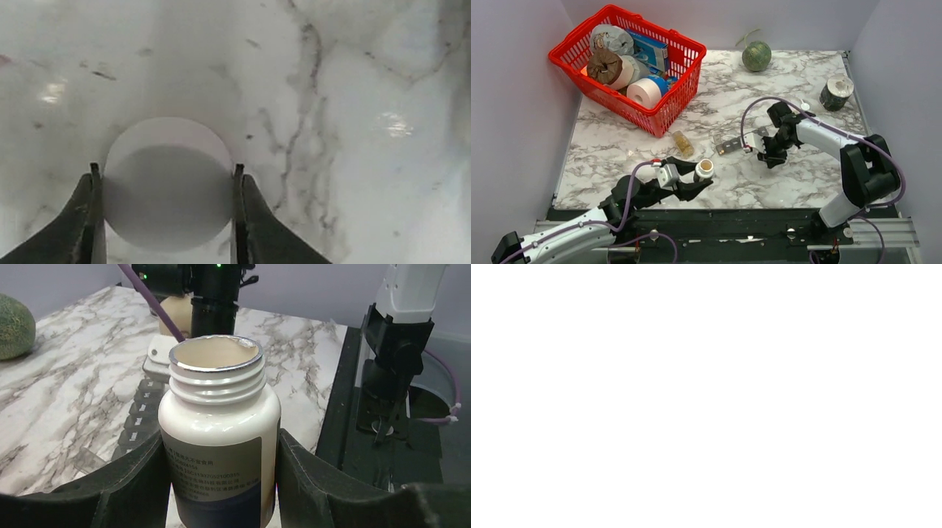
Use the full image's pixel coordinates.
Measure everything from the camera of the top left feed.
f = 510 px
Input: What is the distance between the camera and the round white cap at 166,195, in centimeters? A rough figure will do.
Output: Around 14 centimetres.
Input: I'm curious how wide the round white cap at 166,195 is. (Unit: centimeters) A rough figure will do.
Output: Best guess: 3 centimetres.
